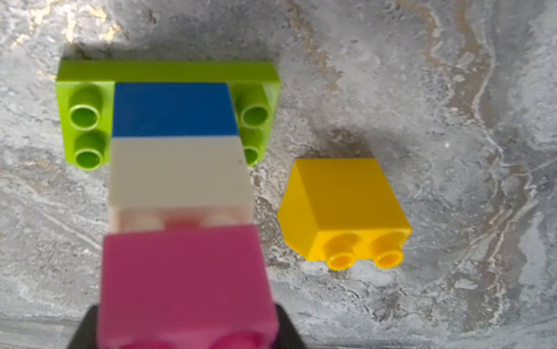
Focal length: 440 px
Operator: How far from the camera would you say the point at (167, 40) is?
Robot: That's 11.7 cm.
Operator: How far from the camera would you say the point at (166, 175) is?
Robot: That's 9.7 cm.
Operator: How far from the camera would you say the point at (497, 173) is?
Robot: That's 20.2 cm.
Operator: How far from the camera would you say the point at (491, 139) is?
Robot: That's 18.5 cm.
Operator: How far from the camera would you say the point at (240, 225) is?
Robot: That's 9.4 cm.
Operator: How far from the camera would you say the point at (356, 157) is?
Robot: That's 17.4 cm.
